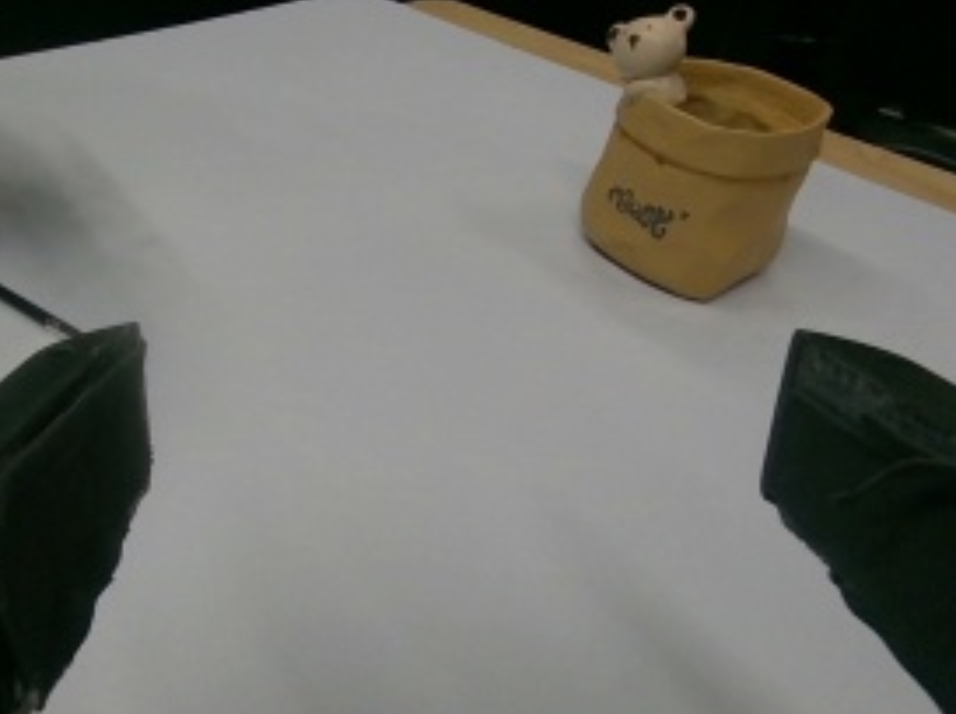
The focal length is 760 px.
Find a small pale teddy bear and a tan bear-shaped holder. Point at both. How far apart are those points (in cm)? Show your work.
Small pale teddy bear: pixel (646, 40), depth ≈ 28.8 cm
Tan bear-shaped holder: pixel (705, 166), depth ≈ 28.4 cm
Offset in the image plane ≈ 5.3 cm
Depth offset = 28.8 - 28.4 = 0.4 cm
Straight-line distance = √(offset in the image plane² + depth offset²) = √(5.3² + 0.4²) = 5.3 cm
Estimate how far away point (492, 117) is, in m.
0.47
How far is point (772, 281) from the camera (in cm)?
33.0
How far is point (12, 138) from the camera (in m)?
0.44
